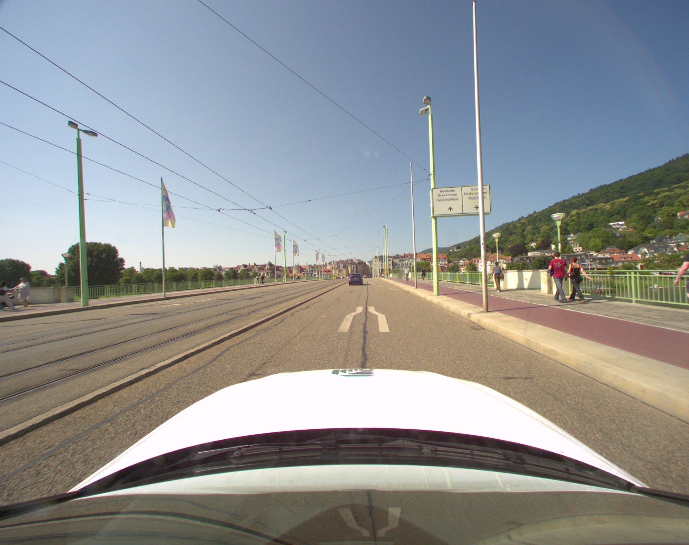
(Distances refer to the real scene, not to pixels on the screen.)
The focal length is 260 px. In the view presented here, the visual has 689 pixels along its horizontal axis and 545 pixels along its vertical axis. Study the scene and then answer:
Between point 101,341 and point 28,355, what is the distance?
1114 millimetres

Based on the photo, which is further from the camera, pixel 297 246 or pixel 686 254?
pixel 297 246

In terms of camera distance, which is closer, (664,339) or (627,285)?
(664,339)

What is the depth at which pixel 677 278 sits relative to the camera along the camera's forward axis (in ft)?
19.2

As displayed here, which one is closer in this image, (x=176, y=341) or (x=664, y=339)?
(x=664, y=339)

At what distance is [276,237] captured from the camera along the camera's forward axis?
4812 cm

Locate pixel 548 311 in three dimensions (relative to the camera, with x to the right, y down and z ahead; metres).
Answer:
(5.90, 1.17, 7.63)

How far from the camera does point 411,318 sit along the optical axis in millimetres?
8529

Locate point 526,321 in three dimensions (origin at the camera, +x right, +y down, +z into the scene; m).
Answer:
(4.42, 1.24, 6.42)

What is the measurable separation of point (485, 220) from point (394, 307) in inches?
194

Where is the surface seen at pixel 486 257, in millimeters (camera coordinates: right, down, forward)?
(4384, -411, 8258)

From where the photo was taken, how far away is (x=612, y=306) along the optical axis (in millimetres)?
7804

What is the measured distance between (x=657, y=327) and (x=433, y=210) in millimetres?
9715

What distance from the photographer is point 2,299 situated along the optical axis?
1400 cm

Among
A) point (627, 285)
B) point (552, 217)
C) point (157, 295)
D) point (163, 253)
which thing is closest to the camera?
point (627, 285)

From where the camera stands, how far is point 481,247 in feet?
27.0

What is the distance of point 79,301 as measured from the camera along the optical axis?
1888 cm

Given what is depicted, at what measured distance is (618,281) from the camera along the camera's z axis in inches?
339

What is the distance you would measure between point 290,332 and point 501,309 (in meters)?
6.80

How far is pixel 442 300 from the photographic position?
11674 millimetres

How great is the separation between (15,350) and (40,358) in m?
1.54

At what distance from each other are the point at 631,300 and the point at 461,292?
688 cm

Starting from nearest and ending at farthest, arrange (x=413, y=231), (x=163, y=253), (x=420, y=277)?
(x=413, y=231), (x=163, y=253), (x=420, y=277)
